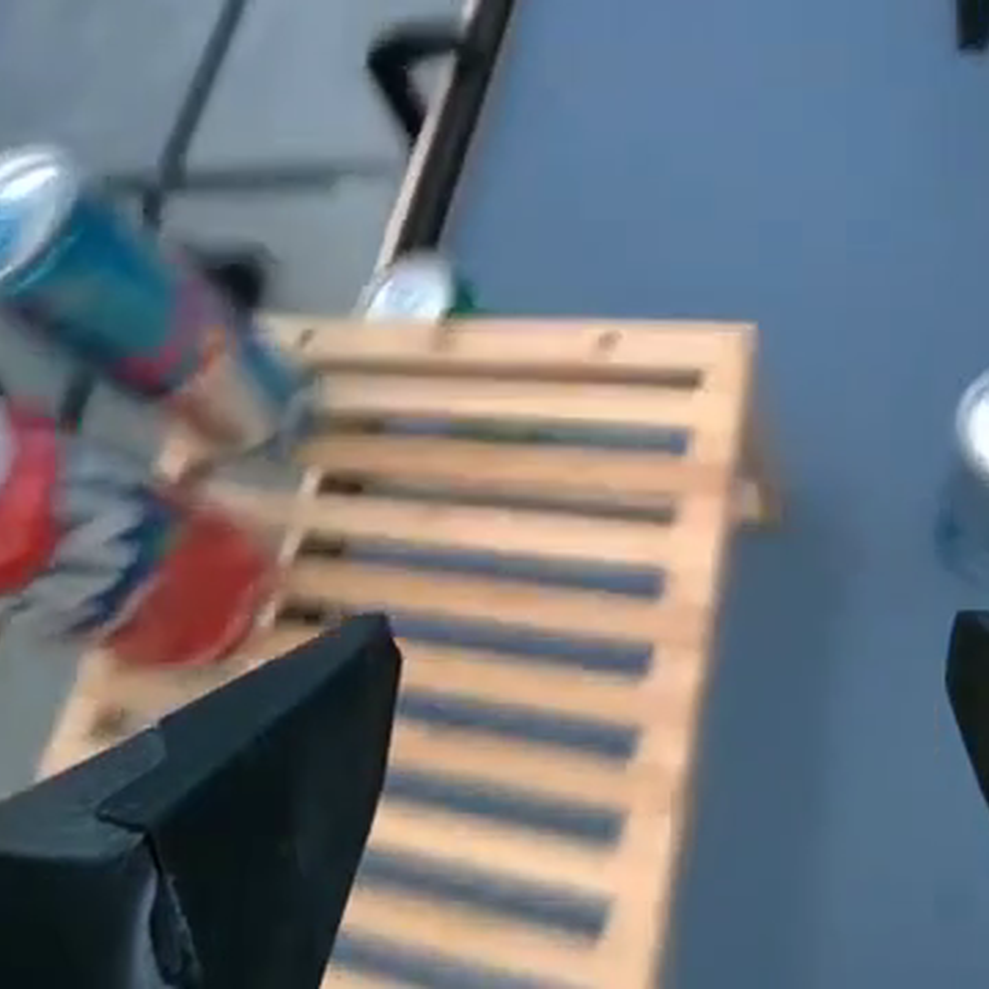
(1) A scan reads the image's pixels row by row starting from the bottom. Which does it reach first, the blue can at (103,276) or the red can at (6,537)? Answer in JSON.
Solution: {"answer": "the red can"}
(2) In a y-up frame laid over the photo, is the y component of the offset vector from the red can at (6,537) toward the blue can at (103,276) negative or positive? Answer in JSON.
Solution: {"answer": "positive"}
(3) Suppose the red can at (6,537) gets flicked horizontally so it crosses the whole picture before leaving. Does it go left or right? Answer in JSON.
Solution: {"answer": "right"}
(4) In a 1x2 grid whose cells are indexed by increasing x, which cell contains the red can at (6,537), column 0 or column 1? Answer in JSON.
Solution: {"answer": "column 0"}
